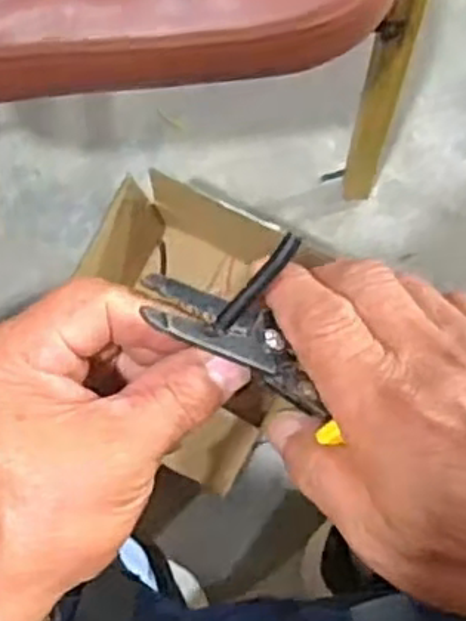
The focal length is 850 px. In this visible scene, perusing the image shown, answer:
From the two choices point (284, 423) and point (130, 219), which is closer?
point (284, 423)

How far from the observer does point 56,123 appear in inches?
35.60

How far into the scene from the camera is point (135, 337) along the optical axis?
0.289m

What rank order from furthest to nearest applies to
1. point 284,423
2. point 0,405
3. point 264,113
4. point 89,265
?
point 264,113 > point 89,265 > point 284,423 > point 0,405

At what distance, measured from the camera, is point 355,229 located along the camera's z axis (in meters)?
0.891

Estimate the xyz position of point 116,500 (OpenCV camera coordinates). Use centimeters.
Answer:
(-3.7, 6.0, 26.4)

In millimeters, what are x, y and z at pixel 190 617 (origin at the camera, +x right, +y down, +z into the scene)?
(-24, 174, 470)

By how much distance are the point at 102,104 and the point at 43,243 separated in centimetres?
15.6

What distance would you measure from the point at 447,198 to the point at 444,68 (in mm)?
136

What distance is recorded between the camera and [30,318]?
0.271 metres

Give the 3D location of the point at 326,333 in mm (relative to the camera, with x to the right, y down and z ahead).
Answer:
(30, 8, 287)

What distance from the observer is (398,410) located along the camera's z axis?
0.888ft

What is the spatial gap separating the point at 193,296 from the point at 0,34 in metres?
0.249

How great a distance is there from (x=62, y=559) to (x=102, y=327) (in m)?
0.077

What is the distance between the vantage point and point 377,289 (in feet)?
1.006

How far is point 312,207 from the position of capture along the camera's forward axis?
2.984 ft

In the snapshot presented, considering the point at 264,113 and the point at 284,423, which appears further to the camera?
the point at 264,113

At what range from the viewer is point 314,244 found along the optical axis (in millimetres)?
916

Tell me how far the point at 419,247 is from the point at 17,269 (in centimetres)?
41.5

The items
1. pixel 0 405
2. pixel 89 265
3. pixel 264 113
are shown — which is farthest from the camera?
pixel 264 113

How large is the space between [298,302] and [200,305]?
0.034 m

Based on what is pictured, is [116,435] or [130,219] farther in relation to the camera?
[130,219]

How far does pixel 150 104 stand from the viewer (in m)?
0.910
